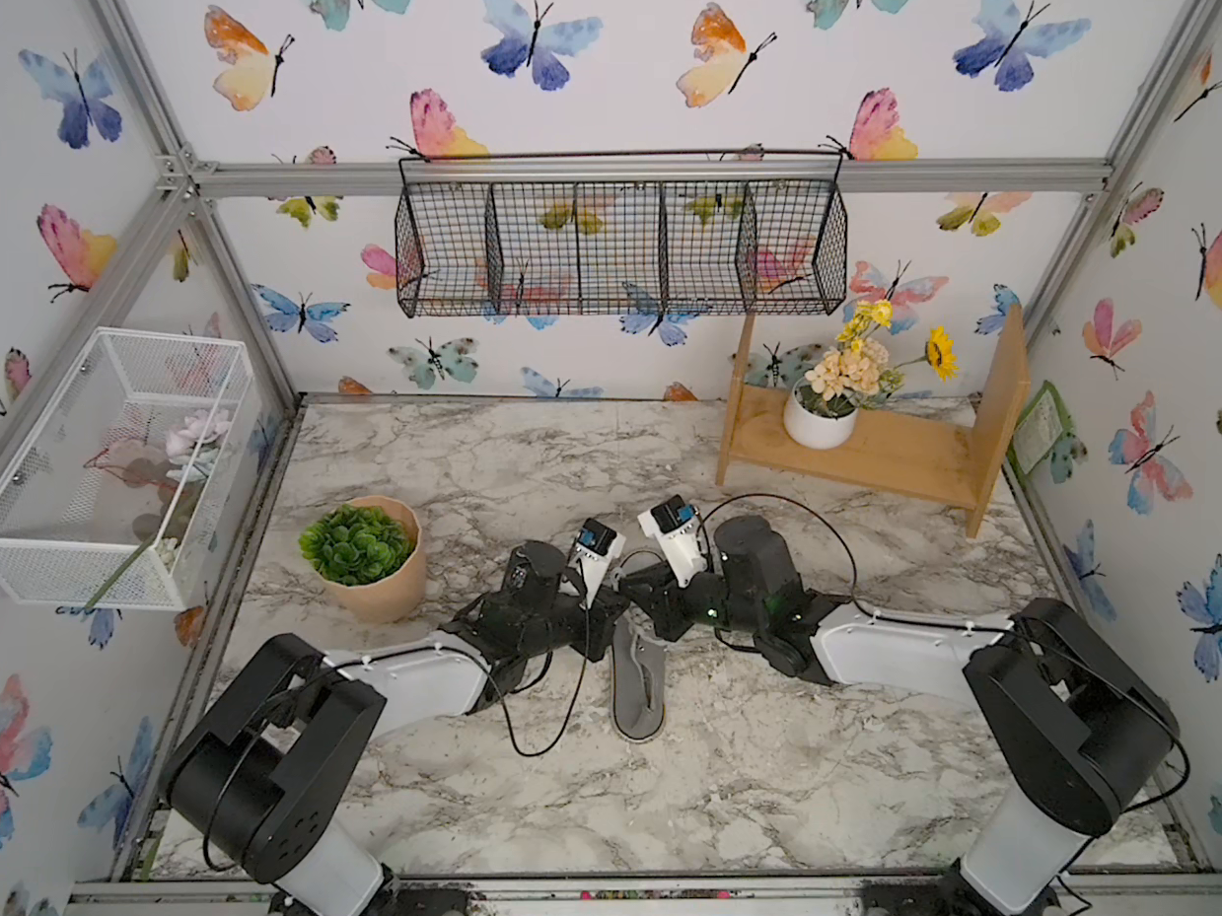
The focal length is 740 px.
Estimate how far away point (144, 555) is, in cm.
60.1
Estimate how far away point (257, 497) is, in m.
1.172
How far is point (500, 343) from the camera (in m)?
1.181
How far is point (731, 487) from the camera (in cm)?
111.9
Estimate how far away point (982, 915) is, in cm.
65.4
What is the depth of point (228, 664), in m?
0.944
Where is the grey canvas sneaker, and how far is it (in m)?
(638, 665), 0.892 m
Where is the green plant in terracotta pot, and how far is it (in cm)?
(370, 549), 90.5 cm
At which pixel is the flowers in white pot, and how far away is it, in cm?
(858, 373), 92.4 cm
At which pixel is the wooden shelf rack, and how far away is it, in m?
(955, 455), 1.065 m
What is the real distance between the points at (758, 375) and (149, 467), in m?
0.860
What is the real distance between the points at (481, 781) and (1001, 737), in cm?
56.9
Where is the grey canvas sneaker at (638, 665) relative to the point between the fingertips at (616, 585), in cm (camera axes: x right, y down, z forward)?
2.6, 9.8, 1.4
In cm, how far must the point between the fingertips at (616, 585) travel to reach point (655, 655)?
10.2
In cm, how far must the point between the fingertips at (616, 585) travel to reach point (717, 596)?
14.6
